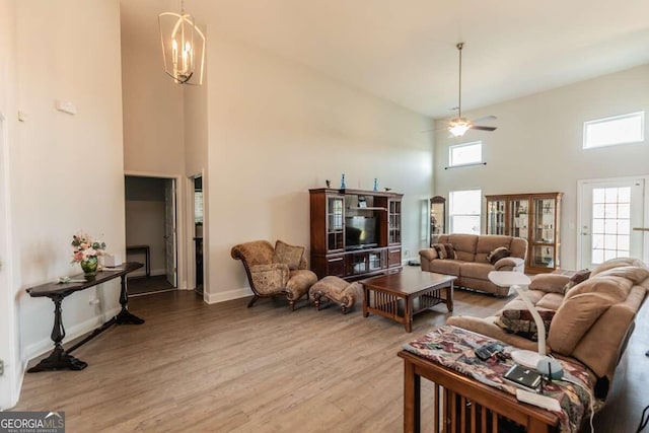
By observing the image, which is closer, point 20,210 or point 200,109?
point 20,210

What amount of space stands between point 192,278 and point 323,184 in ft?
10.2

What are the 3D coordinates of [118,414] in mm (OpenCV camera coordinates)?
(-1460, 1399, 2062)

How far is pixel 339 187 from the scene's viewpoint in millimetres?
6262

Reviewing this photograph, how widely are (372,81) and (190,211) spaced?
458 cm

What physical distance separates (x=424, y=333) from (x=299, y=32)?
15.1 ft

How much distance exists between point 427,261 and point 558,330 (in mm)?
3976

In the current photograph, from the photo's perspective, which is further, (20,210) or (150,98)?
(150,98)

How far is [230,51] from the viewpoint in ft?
15.3

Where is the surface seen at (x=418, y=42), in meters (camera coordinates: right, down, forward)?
(1.50, -2.80, 4.68)

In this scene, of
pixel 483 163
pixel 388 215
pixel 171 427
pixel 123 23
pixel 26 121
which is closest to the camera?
pixel 171 427

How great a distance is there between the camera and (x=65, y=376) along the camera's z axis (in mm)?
2543

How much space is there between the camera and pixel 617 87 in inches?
229

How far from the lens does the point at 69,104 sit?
130 inches

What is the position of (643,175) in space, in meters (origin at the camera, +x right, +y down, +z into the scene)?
(6.09, -0.78, 5.57)

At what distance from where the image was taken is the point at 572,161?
637cm

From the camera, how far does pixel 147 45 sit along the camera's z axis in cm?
497

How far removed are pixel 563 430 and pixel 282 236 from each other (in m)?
4.53

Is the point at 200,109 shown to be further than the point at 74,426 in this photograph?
Yes

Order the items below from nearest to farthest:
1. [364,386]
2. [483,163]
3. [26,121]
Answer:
[364,386]
[26,121]
[483,163]

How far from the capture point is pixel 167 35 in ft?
16.0

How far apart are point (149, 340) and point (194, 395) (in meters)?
1.35

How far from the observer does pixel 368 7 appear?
3.88 meters
